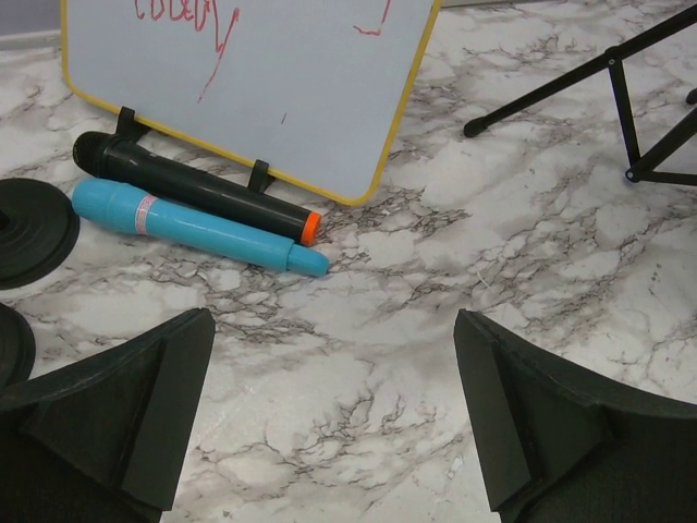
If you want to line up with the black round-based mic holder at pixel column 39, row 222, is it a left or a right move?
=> Confirmed: left.
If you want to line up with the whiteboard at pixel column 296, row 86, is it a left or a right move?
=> Confirmed: left.
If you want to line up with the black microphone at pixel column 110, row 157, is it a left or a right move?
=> Confirmed: left.
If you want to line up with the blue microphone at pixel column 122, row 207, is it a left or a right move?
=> Confirmed: left.
